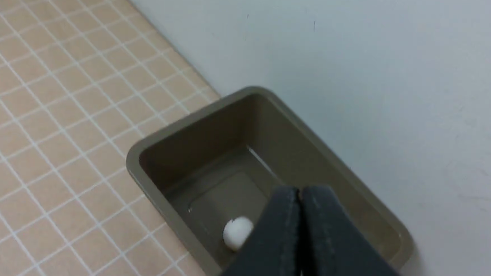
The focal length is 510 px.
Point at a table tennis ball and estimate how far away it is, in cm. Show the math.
Position in the image: (239, 226)
Edge pixels: (227, 246), (245, 217)
Size in pixels = √((245 - 227)² + (246 - 217)²) = 34 px
Actual size ≈ 4.1 cm
Distance = focal length × actual size / size in pixels = 510 × 4.1 / 34 = 61.5 cm
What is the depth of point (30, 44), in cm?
77.0
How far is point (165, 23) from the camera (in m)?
0.85
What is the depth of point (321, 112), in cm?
66.1
